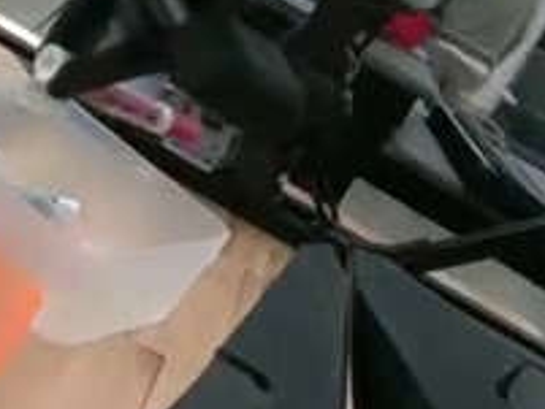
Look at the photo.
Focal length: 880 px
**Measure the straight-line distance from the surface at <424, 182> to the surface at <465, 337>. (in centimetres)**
Estimated: 85.2 cm.

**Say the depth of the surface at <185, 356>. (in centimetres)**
49.5 cm or so.

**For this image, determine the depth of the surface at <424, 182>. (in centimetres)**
Around 92.0 cm.

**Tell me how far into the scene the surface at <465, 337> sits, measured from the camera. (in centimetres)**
Approximately 8.1 cm.

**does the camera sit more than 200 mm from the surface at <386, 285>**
No

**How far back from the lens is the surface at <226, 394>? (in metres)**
About 0.070 m.

